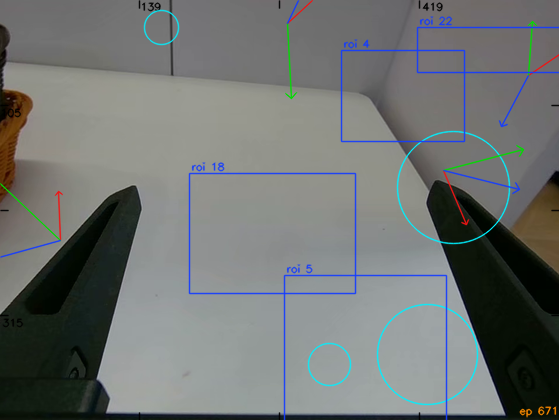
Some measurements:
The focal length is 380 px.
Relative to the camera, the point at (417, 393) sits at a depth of 29.1 centimetres.
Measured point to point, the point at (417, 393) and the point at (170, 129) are 45.0 centimetres apart.
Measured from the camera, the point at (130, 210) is 11.1 centimetres away.
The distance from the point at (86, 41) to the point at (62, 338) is 71.5 centimetres.
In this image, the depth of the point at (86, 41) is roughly 63.3 centimetres.
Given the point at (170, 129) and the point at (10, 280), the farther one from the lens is the point at (170, 129).
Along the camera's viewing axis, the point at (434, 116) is 56.6 centimetres out.
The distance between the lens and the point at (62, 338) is 6.8 centimetres.
